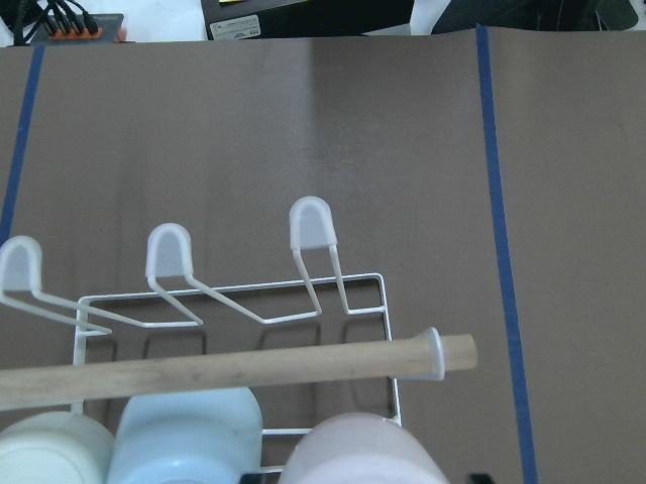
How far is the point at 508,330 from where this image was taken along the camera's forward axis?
0.351 m

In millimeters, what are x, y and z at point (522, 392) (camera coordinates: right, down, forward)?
(144, 111, 338)

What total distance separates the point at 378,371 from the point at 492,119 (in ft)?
0.974

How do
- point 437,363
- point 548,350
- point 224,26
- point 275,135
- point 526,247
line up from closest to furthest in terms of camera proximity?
point 437,363 → point 548,350 → point 526,247 → point 275,135 → point 224,26

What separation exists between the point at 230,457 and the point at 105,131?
31.9cm

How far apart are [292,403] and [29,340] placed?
0.205 meters

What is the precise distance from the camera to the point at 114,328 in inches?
13.89

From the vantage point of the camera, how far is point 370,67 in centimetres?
41.3

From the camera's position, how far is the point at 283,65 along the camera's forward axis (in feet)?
1.363

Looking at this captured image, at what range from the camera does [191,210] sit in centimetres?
38.1

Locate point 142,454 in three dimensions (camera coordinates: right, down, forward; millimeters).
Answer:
(-70, 83, 180)

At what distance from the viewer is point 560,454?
32.6 centimetres

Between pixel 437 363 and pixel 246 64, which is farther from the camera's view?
pixel 246 64

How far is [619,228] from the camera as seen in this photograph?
0.371m

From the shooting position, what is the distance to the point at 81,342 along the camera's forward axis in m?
0.350

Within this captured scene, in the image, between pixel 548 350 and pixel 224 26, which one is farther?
pixel 224 26

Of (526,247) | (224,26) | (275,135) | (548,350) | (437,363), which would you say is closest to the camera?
(437,363)

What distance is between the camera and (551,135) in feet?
1.290

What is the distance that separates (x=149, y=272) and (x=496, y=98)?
1.080 feet

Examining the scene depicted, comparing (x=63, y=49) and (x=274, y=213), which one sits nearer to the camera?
(x=274, y=213)

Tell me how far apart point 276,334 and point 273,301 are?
0.080ft

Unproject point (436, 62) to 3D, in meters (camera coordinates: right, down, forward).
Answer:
(0.100, -0.159, 0.414)

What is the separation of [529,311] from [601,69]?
22.9 cm
